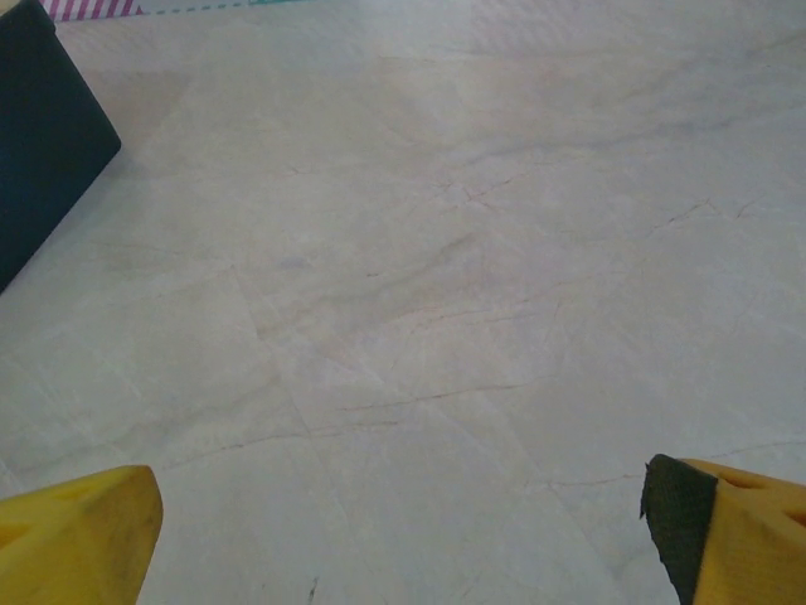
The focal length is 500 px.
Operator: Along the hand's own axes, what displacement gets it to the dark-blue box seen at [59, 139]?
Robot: Left: 160 mm, then up: 41 mm, then forward: 170 mm.
